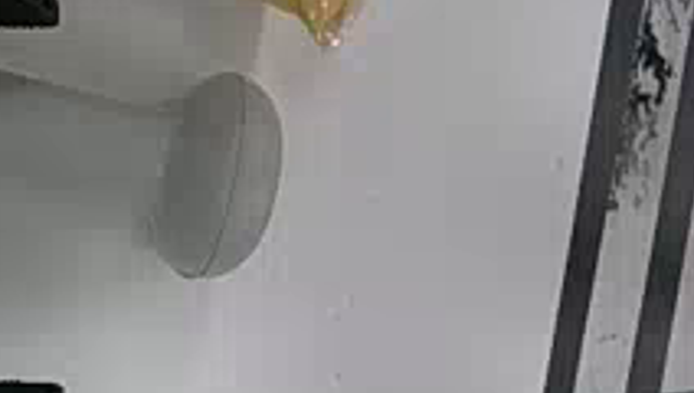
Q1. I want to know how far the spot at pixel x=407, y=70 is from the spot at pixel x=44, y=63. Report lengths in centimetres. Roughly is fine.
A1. Approx. 19 centimetres

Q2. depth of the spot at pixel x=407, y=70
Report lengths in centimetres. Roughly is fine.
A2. Approx. 36 centimetres

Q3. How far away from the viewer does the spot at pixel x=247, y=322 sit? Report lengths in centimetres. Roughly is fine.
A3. Approx. 31 centimetres

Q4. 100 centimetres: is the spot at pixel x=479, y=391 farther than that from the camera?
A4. No

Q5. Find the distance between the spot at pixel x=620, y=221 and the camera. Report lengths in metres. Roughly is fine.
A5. Approx. 2.34 metres

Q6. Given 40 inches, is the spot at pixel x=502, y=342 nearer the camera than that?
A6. Yes

